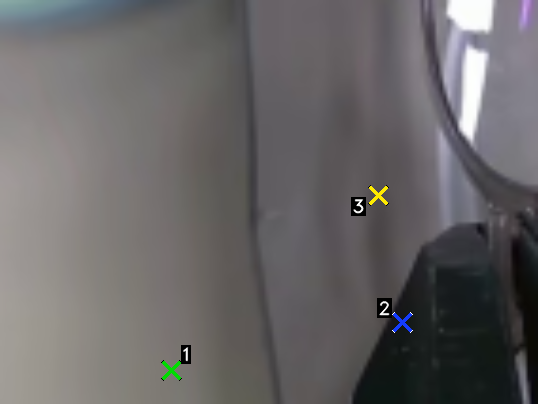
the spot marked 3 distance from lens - 143 millimeters
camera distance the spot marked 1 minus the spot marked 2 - 124 millimeters
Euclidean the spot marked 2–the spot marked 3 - 68 millimeters
